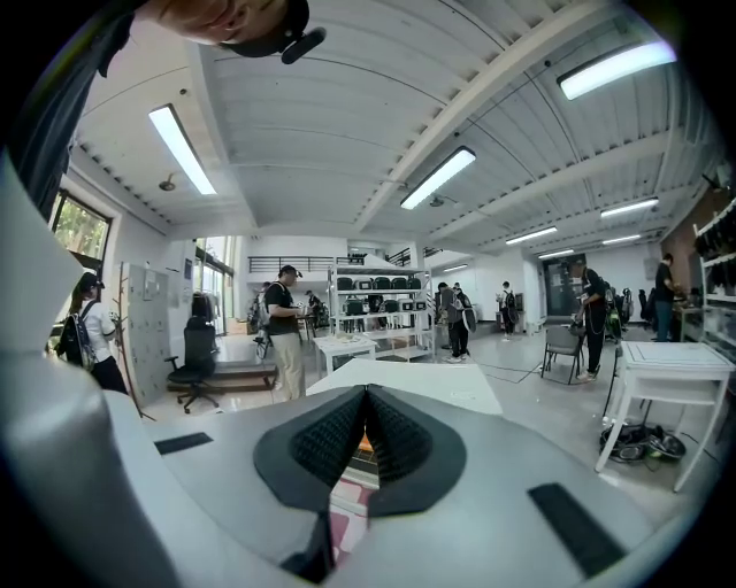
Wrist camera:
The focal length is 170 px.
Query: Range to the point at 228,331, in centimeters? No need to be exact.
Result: 422 centimeters
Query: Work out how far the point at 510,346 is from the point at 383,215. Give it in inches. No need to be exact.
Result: 168 inches
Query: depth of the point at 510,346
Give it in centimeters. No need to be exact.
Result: 348 centimeters
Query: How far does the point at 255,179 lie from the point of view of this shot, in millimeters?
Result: 1733 millimeters
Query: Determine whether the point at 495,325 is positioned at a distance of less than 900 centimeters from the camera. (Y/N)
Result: Y
